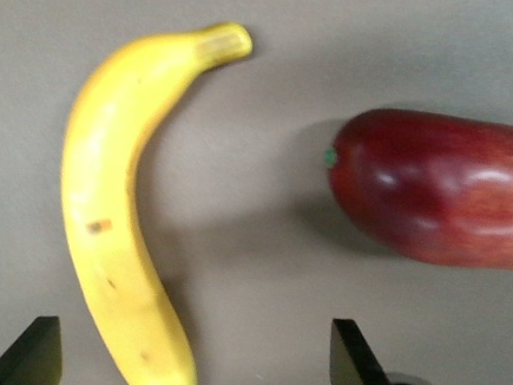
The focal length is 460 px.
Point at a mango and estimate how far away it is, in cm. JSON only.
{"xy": [462, 189], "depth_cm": 17.5}
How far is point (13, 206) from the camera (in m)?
0.247
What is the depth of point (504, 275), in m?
0.235
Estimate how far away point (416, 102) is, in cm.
22.6
